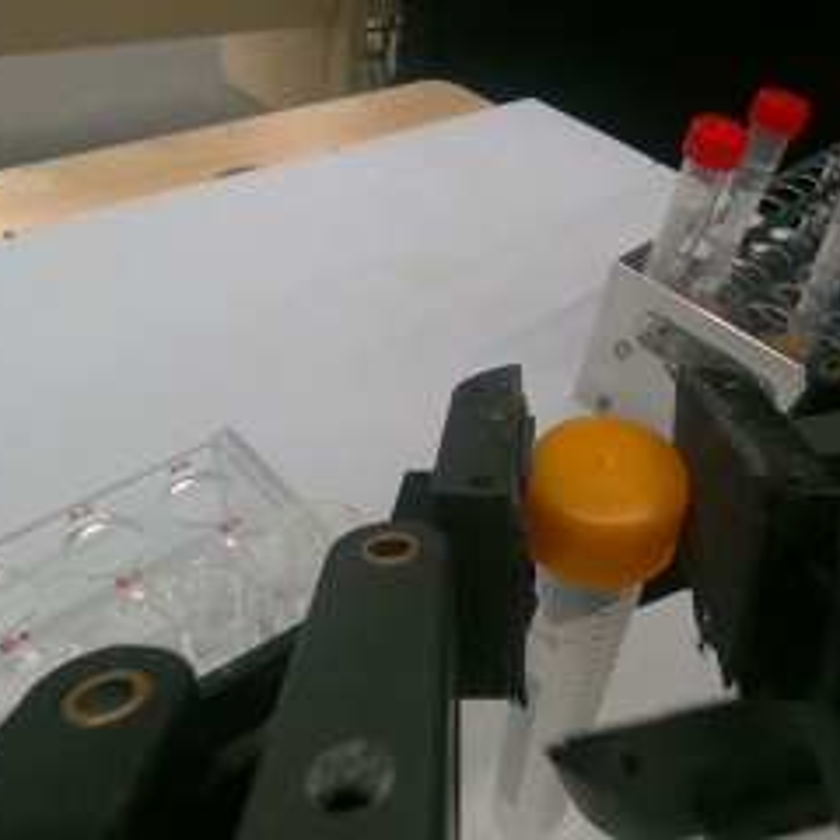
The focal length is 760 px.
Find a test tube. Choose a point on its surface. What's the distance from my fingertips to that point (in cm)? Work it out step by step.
Where the fingertips would meet: at (588, 433), depth ≈ 11.2 cm
Test tube: at (715, 145), depth ≈ 26.3 cm
Forward = object depth - fingertip depth = 26.3 - 11.2 = 15.1 cm
Right of the fingertips ≈ 5.8 cm
Down from the fingertips ≈ -9.7 cm
Straight-line distance = sqrt(forward^2 + right^2 + down^2) = sqrt(15.1^2 + 5.8^2 + (-9.7)^2) = 18.9 cm
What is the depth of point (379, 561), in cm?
7.0
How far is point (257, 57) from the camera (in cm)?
204.8
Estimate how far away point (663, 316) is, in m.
0.302
